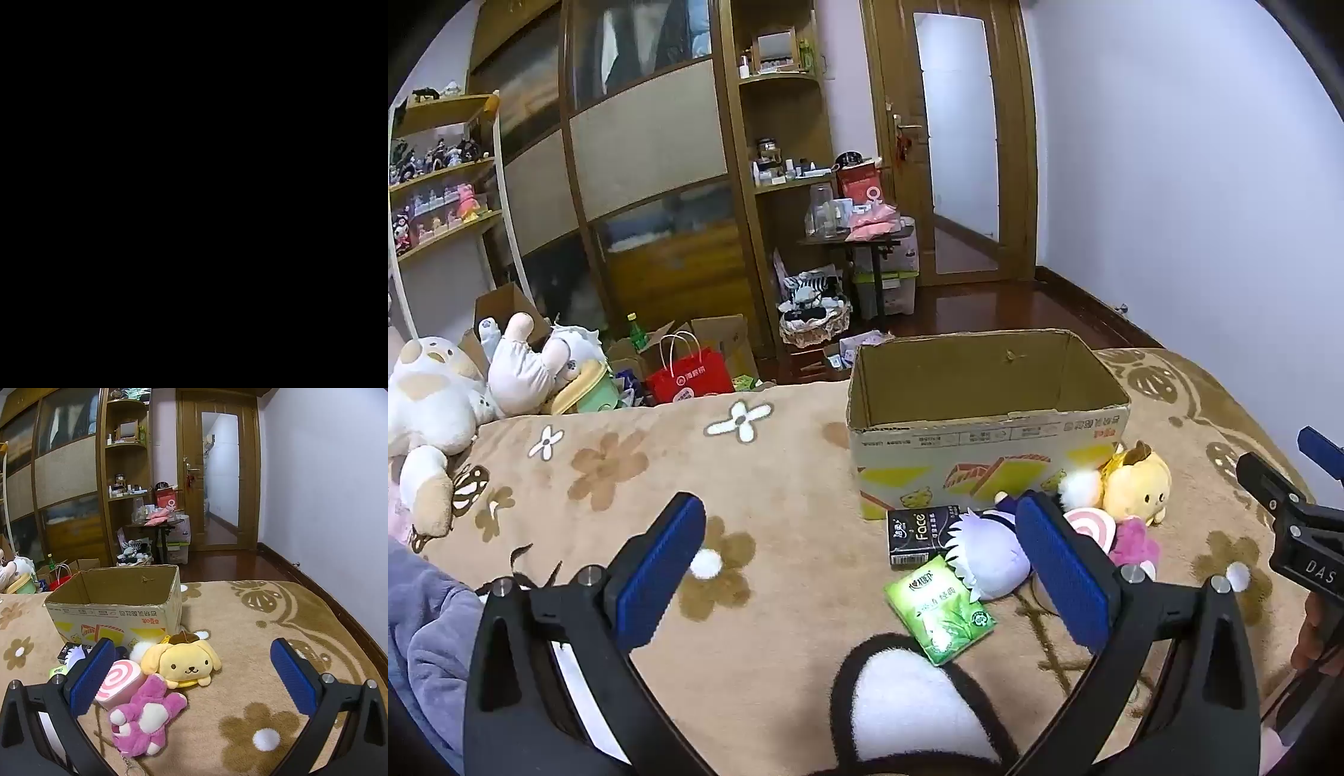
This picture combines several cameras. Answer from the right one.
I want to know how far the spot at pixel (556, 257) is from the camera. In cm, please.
113.9 cm
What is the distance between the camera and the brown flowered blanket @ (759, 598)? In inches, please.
10.7 in
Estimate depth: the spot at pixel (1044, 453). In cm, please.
27.2 cm
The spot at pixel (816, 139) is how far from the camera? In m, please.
1.243 m
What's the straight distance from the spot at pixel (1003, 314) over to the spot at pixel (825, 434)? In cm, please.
154.5 cm
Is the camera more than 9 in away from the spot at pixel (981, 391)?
Yes
